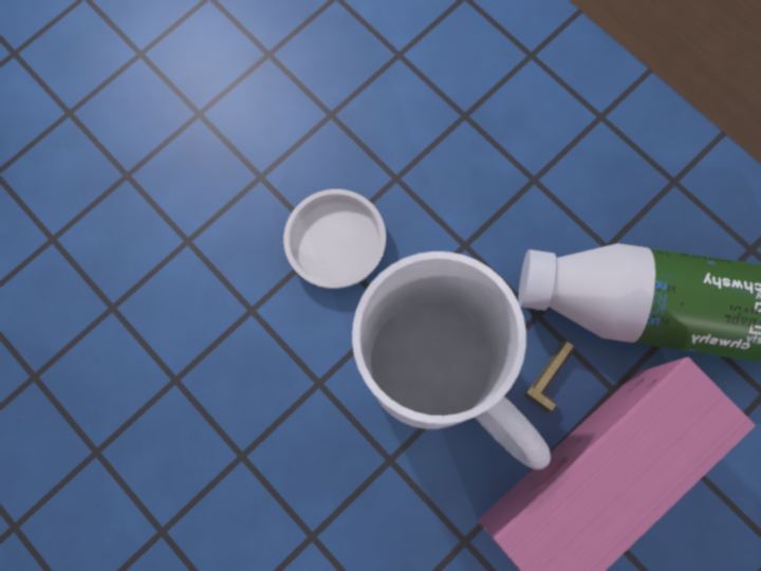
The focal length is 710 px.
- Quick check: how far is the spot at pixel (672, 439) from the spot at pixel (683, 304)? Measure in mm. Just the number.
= 70
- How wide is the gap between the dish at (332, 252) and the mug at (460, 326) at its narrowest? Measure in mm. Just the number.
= 22
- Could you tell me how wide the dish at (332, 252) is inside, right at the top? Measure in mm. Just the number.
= 51
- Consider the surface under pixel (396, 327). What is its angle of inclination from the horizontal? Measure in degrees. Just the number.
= 0
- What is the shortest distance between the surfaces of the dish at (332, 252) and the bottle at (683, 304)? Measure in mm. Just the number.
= 75
